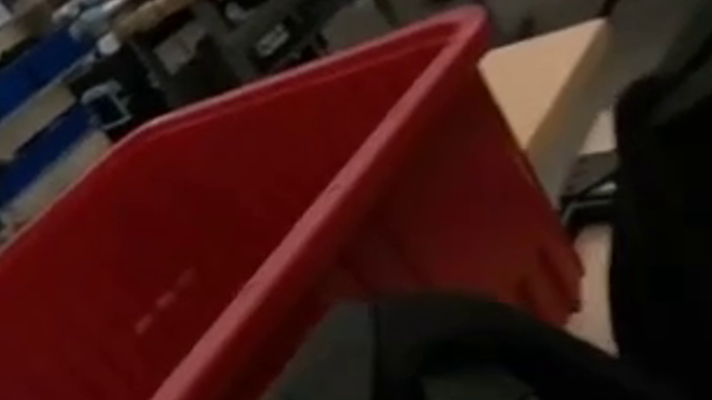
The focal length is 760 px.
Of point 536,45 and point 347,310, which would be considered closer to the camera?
point 347,310

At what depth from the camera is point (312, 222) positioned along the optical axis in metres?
0.33

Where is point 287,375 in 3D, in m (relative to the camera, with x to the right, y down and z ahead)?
(-0.007, 0.019, 0.079)

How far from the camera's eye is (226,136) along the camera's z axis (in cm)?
64.8

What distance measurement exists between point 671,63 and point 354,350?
7.26 inches

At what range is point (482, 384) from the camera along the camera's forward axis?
0.256ft

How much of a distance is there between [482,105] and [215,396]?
0.24 m

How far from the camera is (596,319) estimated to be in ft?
1.81

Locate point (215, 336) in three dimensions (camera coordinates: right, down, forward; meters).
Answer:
(-0.055, 0.054, 0.293)

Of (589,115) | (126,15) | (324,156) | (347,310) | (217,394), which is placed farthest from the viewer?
(126,15)

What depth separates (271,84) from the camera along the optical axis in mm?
590

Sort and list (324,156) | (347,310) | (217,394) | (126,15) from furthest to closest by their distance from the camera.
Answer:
(126,15) → (324,156) → (217,394) → (347,310)

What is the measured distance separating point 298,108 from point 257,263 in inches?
7.31

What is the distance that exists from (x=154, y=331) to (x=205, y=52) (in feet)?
9.39

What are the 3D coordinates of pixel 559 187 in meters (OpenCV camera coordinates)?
(0.184, -0.011, 0.696)

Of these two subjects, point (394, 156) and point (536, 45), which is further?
point (536, 45)

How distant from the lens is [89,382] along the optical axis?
0.65 meters

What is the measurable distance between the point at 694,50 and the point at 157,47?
3585 millimetres

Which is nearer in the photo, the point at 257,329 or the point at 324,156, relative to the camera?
the point at 257,329

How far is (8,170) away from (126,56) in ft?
6.84

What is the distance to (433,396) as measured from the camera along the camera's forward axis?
0.08 metres

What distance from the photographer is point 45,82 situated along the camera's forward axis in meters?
5.18

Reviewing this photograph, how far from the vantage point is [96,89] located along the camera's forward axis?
12.481 ft
